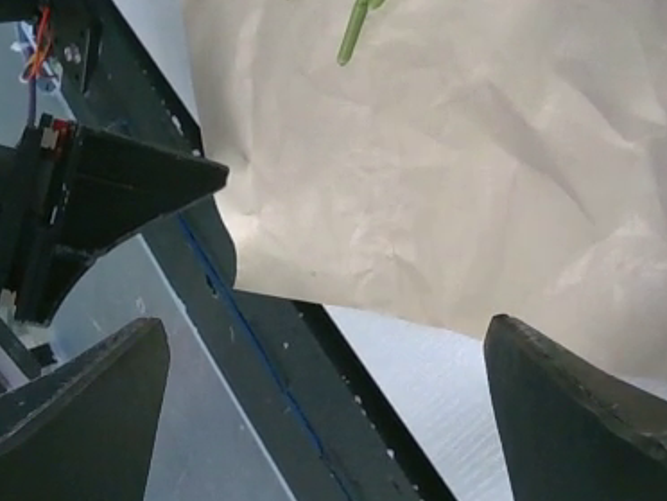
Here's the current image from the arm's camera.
From where this photo was taken, how far away is the surface at (77, 164) in centimeters?
Looks like 33.3 cm.
What's the camera's distance to the surface at (572, 327) in centimeters?
Somewhere near 26.1 cm.
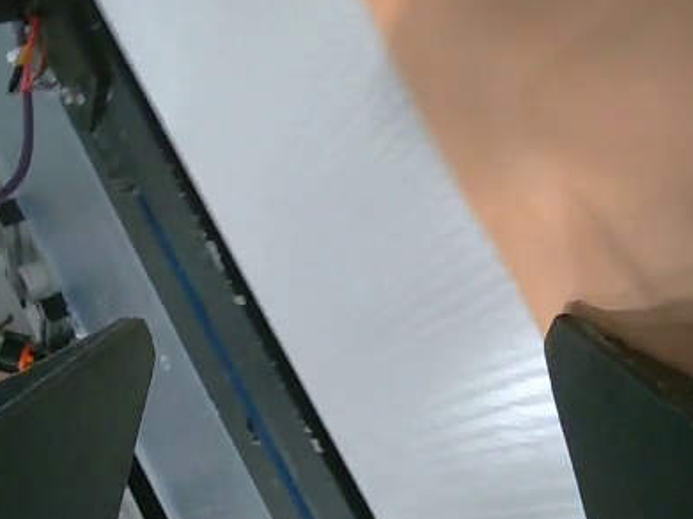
From where this photo was taken, how far away is the surface at (610, 96) in centimeters?
Looks like 12.9 cm.
What's the camera's distance to the surface at (642, 247) in centimeters?
Somewhere near 13.7 cm.
